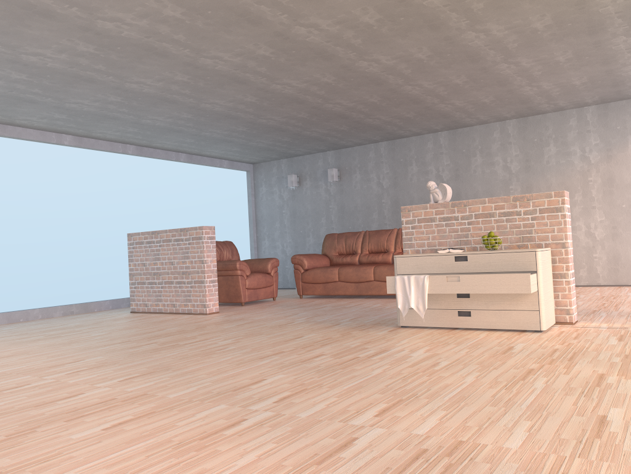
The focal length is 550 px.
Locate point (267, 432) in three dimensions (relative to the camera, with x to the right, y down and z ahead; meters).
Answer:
(-0.18, 0.75, 2.09)

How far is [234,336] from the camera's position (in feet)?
15.3

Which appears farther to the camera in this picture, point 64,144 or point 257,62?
point 64,144

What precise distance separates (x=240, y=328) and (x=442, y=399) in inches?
118

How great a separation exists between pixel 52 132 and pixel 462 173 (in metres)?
5.94

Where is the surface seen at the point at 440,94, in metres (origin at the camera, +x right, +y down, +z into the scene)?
(1.48, -1.70, 6.50)

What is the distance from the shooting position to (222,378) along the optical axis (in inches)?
121

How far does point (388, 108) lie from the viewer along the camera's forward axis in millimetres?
7032

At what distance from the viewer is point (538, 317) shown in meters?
3.99

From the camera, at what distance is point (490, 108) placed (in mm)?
7355

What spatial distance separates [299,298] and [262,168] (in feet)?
11.5

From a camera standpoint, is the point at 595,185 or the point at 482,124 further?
the point at 482,124

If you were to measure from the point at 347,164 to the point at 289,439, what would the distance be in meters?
7.91

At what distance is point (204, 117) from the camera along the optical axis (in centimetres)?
700

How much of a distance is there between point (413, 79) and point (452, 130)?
2.89 metres

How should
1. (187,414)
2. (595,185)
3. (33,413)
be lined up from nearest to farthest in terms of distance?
(187,414) → (33,413) → (595,185)

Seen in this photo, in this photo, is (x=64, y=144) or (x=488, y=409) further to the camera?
(x=64, y=144)

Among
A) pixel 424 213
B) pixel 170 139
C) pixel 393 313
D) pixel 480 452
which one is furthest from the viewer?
pixel 170 139

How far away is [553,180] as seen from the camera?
7761 mm

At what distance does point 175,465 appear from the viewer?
1.81 m

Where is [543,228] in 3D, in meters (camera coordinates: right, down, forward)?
(1.84, -0.07, 4.40)

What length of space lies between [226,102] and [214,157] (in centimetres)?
357

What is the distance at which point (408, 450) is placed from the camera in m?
1.83
